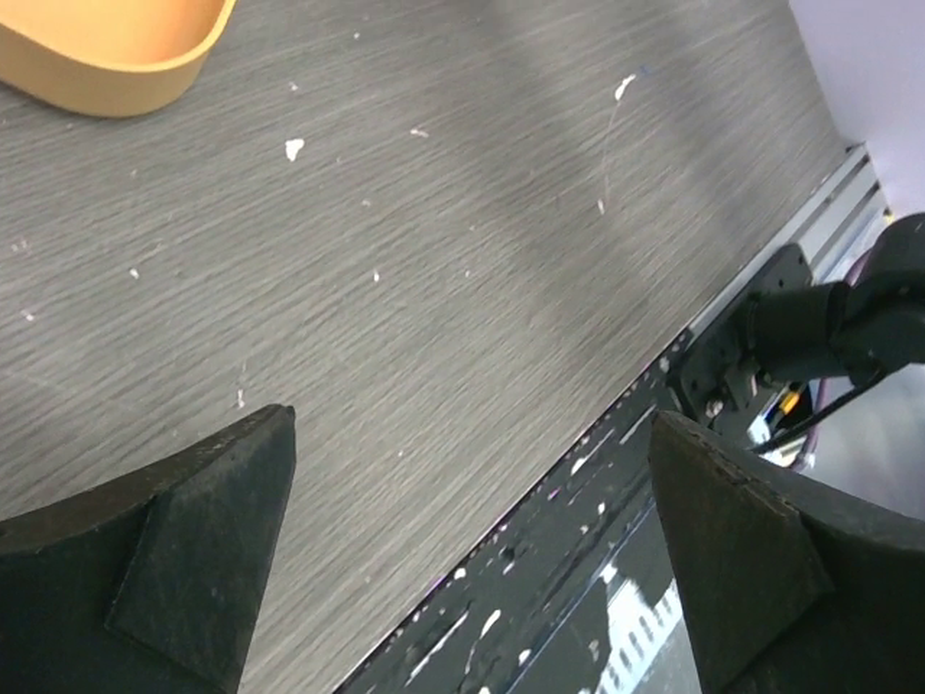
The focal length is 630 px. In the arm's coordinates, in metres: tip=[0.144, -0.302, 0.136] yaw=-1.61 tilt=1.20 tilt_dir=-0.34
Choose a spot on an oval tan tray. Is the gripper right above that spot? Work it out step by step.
Oval tan tray: at (61, 51)
Going straight down, the gripper lands at: (290, 451)
Offset right in the image ≈ -0.092 m
Offset up in the image ≈ 0.105 m
Image right, in the arm's axes = (cos(yaw), sin(yaw)) = (cos(-1.61), sin(-1.61)) = (-0.039, -0.999)
Image up, in the arm's axes = (-sin(yaw), cos(yaw)) = (0.999, -0.039)
Move = offset right × image right + offset up × image up = -0.092 × (-0.039, -0.999) + 0.105 × (0.999, -0.039) = (0.108, 0.088) m
Target = tip + move = (0.144, -0.302) + (0.108, 0.088) = (0.252, -0.214) m
Distance to move = √(0.108² + 0.088²) = 0.139 m
Lined up (within 0.02 m)? 0.139 ≥ 0.02, so no
